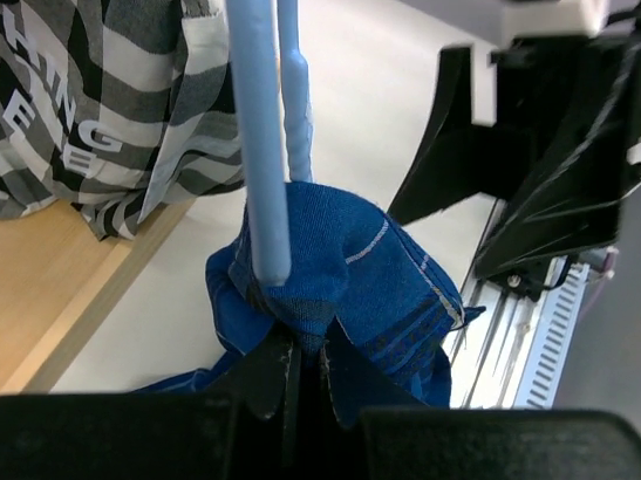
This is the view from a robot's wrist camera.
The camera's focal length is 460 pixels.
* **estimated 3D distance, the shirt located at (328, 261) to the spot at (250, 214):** 23 millimetres
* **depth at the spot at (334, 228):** 113 millimetres
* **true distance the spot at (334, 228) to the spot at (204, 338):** 382 millimetres
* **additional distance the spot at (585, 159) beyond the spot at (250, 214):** 124 millimetres
